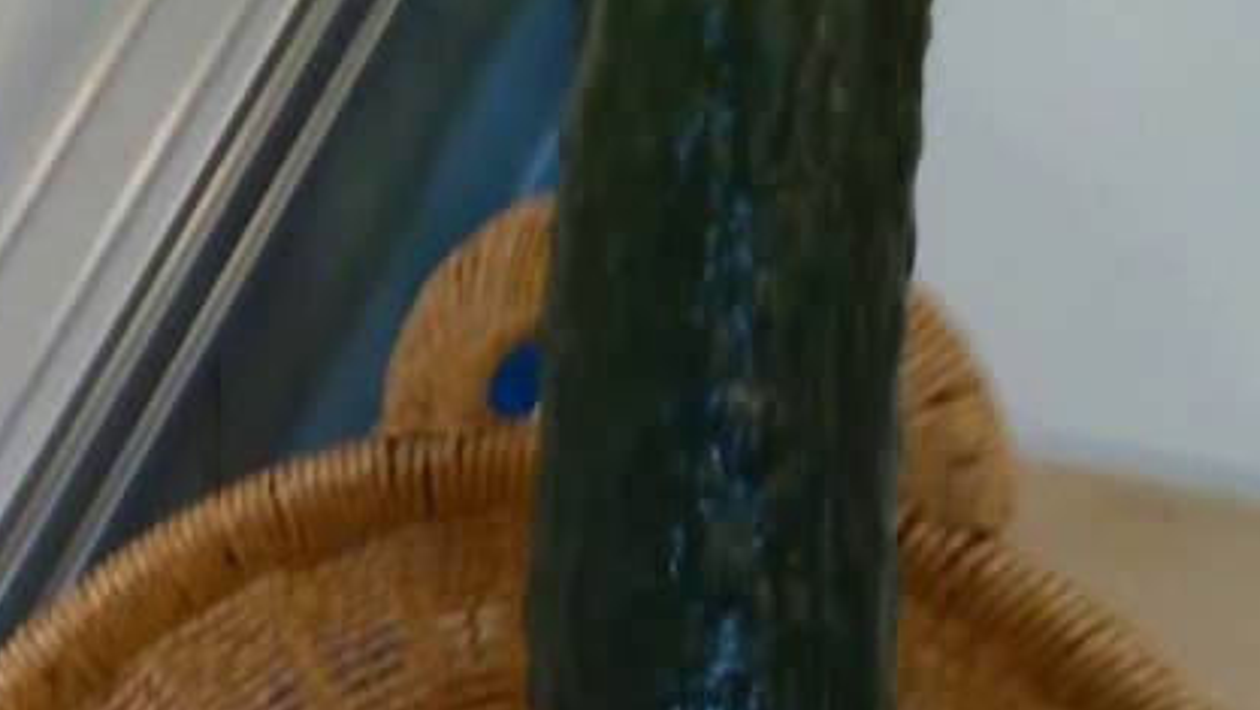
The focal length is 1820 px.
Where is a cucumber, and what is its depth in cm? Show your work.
Pixel: (711, 575)
Edges: (533, 542), (892, 558)
Size in pixels = √((892 − 533)² + (558 − 542)²) = 359 px
True size ≈ 3.1 cm
Depth = focal length × true size / size in pixels = 1820 × 3.1 / 359 = 15.7 cm
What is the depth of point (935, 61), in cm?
45.1
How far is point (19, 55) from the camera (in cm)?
54.7
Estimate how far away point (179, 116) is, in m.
0.536
